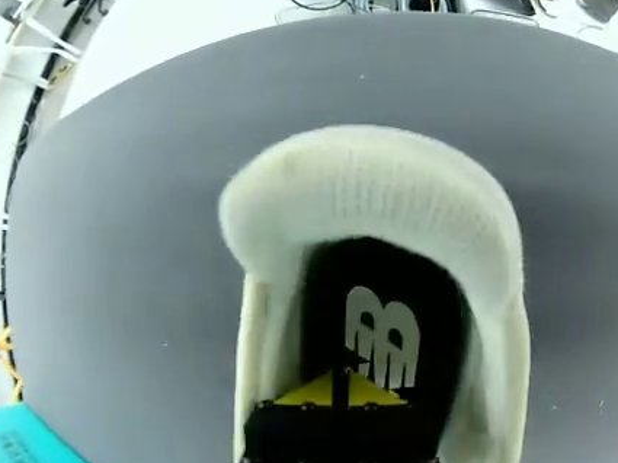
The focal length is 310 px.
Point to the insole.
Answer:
(381, 322)

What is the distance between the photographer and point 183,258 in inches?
7.03

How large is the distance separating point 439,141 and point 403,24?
91 millimetres

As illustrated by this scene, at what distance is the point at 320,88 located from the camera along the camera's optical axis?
0.549ft

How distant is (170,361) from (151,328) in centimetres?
2.6

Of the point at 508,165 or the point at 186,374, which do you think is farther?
the point at 186,374

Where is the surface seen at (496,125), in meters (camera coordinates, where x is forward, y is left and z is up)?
(0.137, -0.099, 0.060)

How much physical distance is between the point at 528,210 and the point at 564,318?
6.1 cm

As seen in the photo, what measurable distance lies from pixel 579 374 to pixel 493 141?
139 millimetres

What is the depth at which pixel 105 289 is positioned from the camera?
0.658ft

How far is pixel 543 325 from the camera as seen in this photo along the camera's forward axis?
117mm

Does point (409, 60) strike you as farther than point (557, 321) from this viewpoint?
Yes

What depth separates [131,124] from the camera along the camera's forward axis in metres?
0.214

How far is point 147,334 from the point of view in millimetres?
182

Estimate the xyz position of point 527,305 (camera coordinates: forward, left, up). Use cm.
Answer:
(12.2, -10.8, -3.4)

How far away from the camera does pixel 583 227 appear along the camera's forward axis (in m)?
0.116

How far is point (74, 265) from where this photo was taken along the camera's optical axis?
0.717 feet

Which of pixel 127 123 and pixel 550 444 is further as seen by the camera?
pixel 127 123
